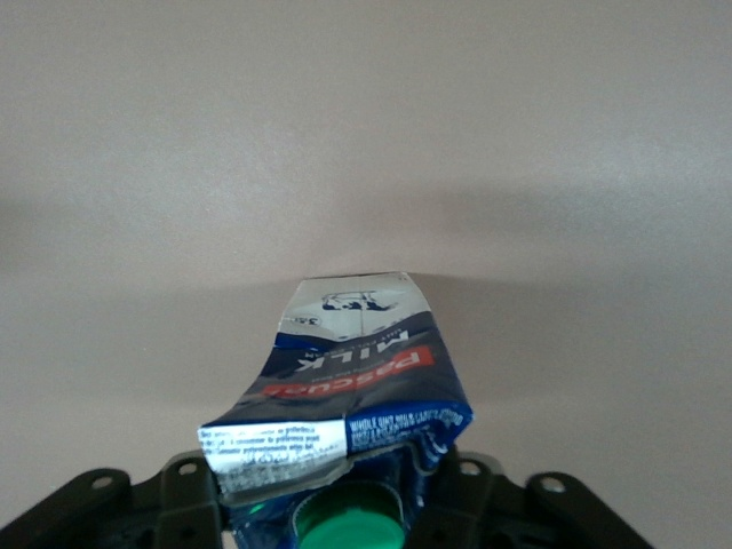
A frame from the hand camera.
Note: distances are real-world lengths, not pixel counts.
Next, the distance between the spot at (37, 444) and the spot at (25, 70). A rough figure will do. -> 10 inches
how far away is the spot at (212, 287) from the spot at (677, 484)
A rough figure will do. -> 14 inches
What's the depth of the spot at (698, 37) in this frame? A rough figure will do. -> 11 inches
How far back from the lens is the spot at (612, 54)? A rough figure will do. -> 11 inches
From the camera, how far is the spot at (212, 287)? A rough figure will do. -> 12 inches
